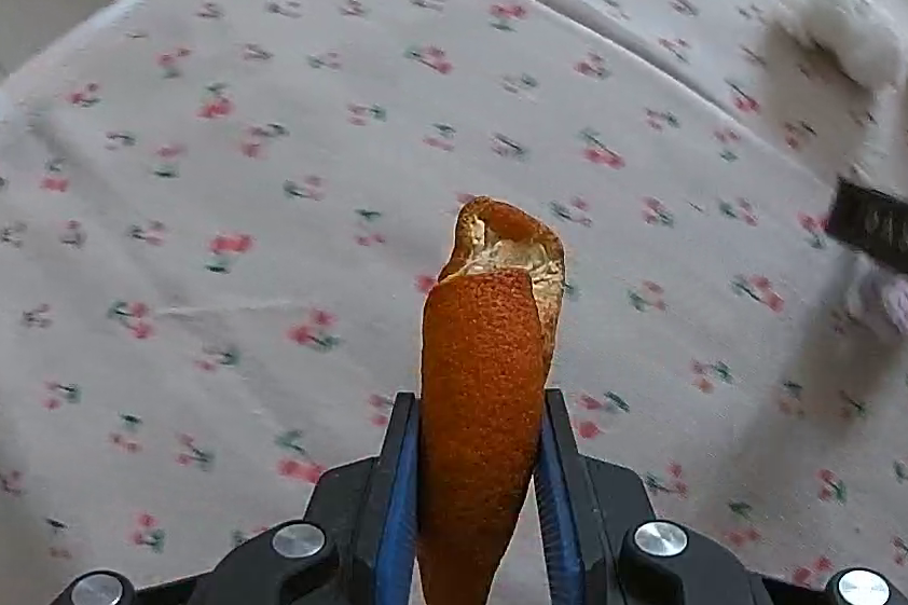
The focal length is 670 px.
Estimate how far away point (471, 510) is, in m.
0.103
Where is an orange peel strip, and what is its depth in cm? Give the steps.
Location: (482, 402)
Opposite edges: (419, 409), (541, 428)
Span in the image = √((541 − 419)² + (428 − 409)²) = 123 px
Actual span ≈ 2.1 cm
Depth = focal length × actual span / span in the image = 670 × 2.1 / 123 = 11.4 cm
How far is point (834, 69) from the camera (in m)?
0.278
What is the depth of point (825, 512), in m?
0.185
